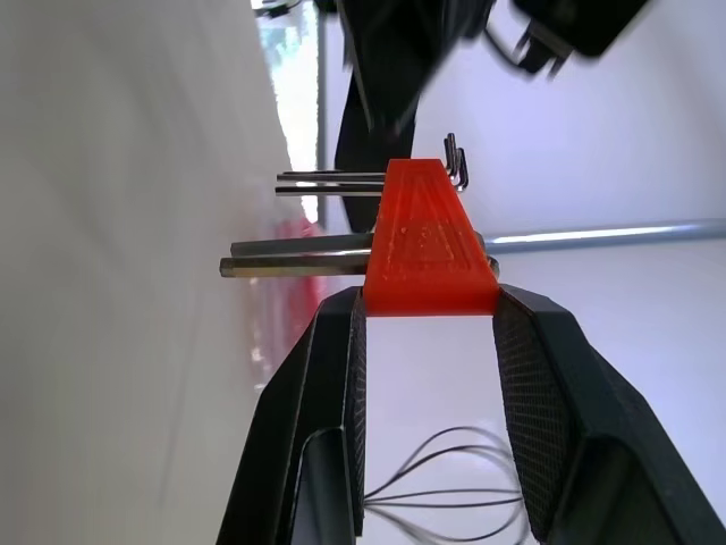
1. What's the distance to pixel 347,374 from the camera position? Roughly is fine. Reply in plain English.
Measured from the camera, pixel 347,374 is 7 centimetres away.
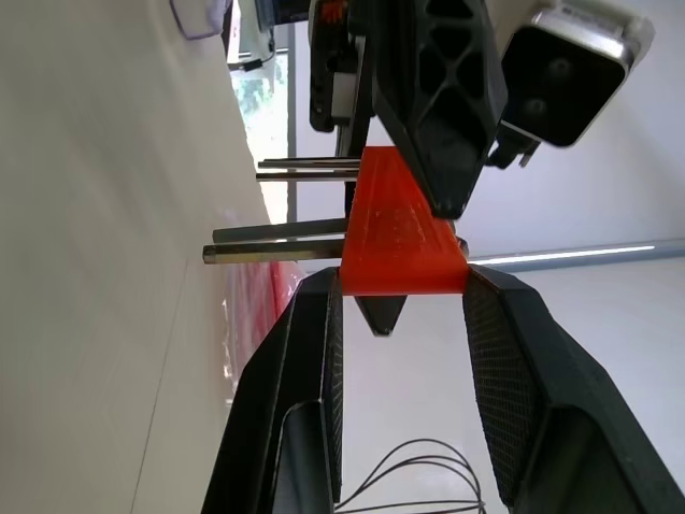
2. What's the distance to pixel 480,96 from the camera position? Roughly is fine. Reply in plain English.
Measured from the camera, pixel 480,96 is 8 centimetres away.
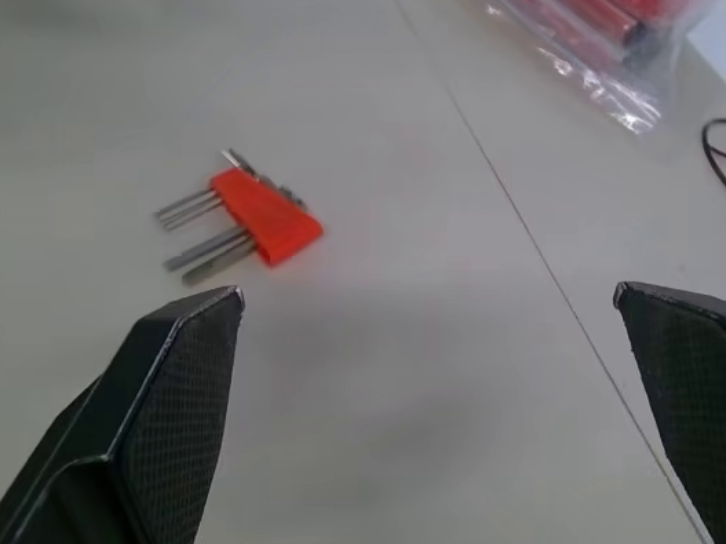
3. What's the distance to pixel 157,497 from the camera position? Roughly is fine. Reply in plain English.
Measured from the camera, pixel 157,497 is 6 centimetres away.
